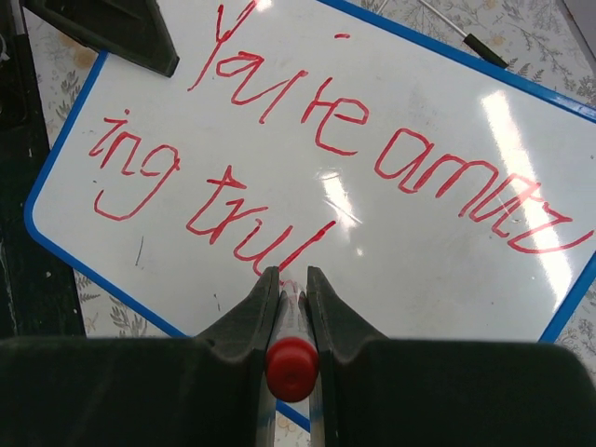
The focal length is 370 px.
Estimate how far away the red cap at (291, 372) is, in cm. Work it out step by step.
Real size ≈ 1.2 cm
Edges: (291, 337), (291, 401)
Apparent size = 401 − 337 = 64 px
Depth = focal length × real size ÷ apparent size = 370 × 1.2 ÷ 64 = 6.9 cm
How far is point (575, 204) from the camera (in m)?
0.17
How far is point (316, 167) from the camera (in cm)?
19.4
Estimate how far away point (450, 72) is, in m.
0.18
